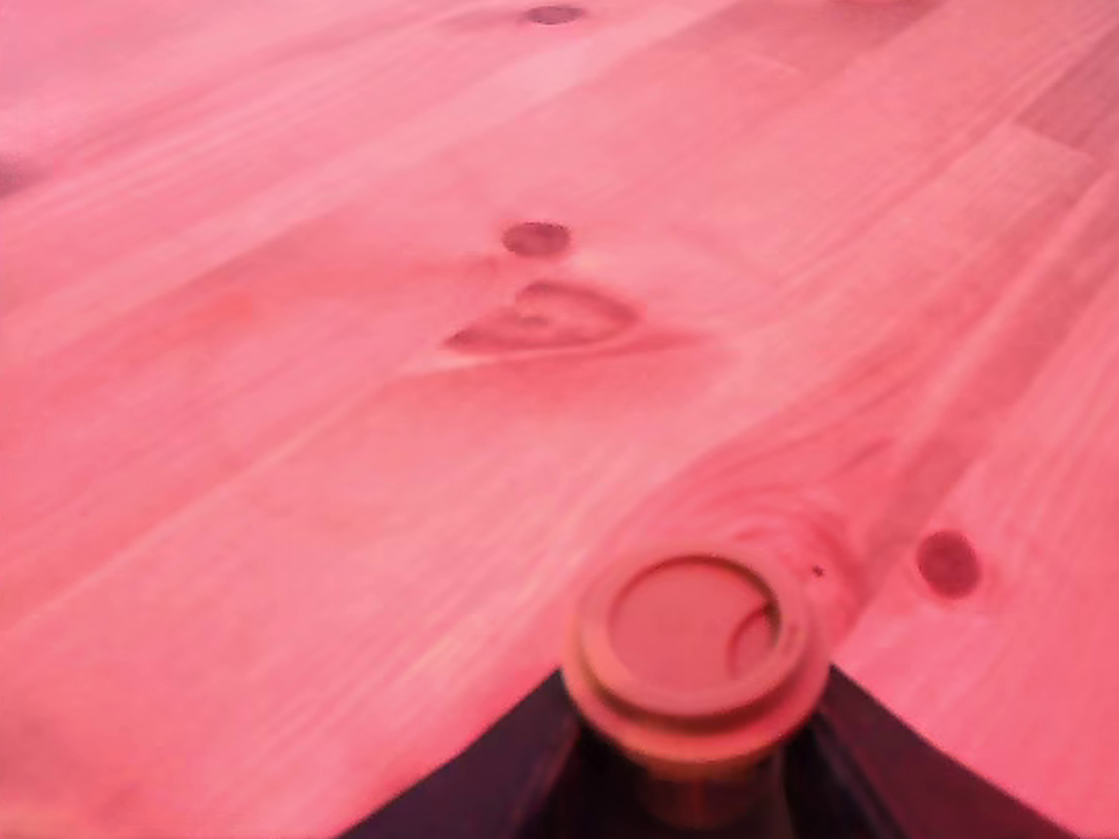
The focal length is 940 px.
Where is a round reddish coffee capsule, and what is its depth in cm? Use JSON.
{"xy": [695, 656], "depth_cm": 9.9}
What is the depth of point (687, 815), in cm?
11.4
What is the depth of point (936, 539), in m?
0.160
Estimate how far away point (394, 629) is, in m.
0.138
